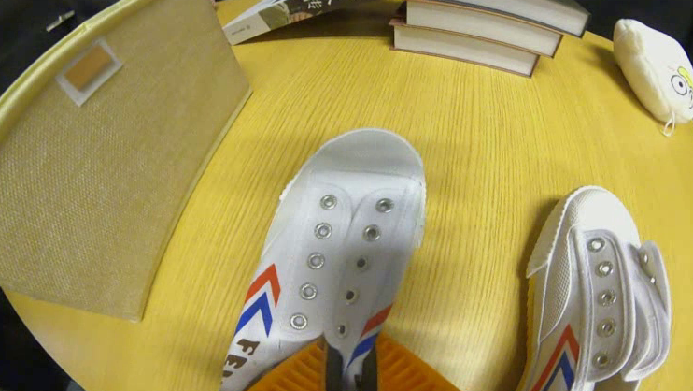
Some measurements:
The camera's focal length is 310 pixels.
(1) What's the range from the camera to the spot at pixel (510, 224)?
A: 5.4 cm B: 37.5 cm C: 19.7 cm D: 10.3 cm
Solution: C
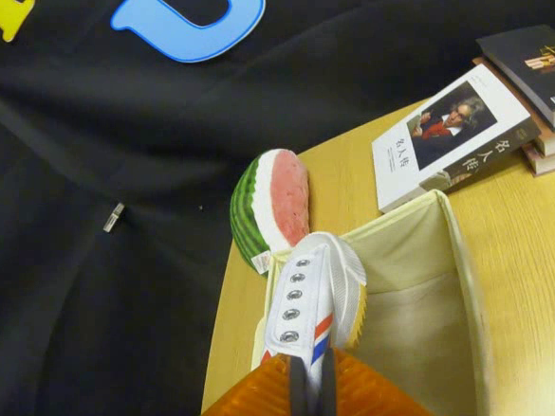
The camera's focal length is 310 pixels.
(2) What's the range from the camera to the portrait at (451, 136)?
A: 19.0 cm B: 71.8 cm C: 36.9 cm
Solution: C
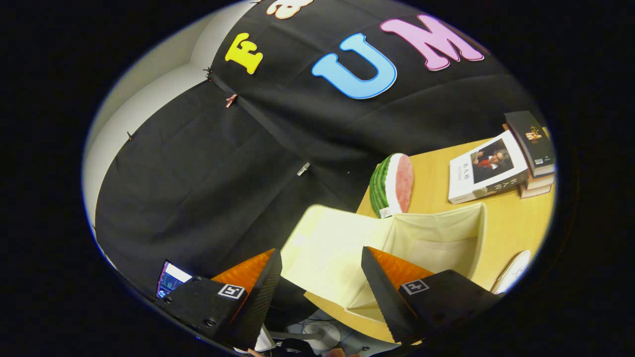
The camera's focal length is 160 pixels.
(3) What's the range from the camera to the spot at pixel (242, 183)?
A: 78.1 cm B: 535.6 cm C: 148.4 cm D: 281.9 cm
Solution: A
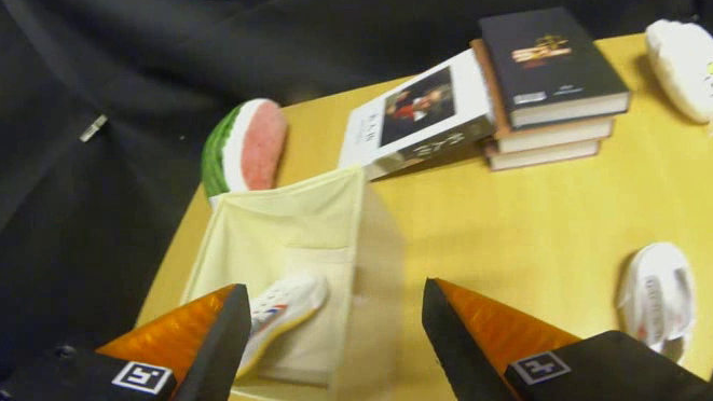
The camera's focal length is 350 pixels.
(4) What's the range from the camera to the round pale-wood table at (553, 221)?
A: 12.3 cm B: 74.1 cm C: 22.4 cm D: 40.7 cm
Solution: D
